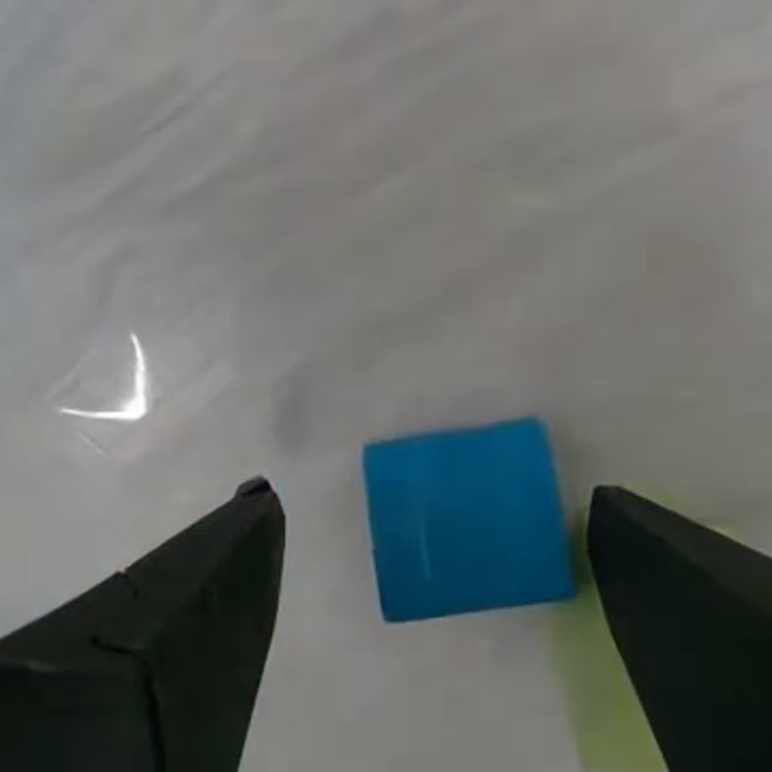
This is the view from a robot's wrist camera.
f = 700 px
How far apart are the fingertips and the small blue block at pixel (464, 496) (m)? 0.005 metres
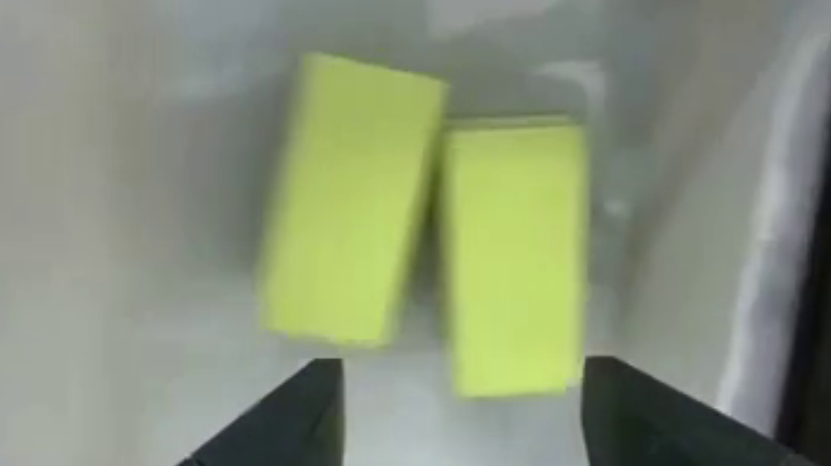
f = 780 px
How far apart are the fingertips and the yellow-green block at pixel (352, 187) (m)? 0.072 metres
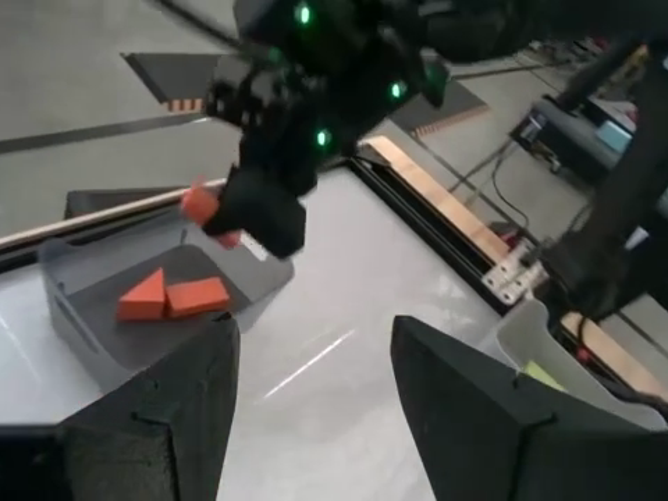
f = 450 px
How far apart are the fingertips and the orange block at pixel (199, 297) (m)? 0.350 metres
